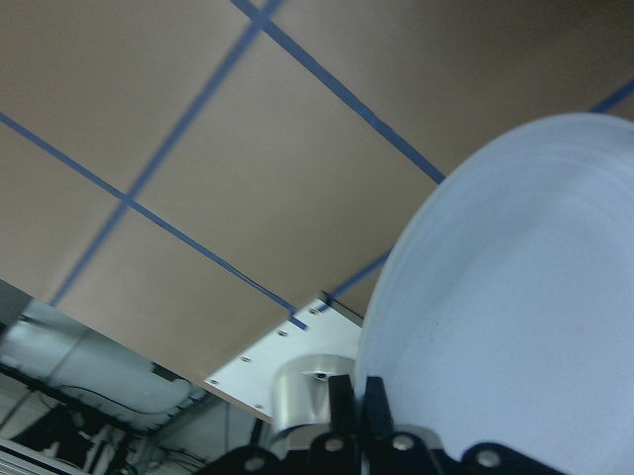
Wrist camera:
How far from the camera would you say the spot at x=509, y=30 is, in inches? 12.9
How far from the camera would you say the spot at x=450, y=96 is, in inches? 14.3
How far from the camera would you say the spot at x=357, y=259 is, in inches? 19.1
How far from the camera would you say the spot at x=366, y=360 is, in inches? 6.6
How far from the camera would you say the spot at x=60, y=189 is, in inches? 18.2
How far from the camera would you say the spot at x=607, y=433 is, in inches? 8.6
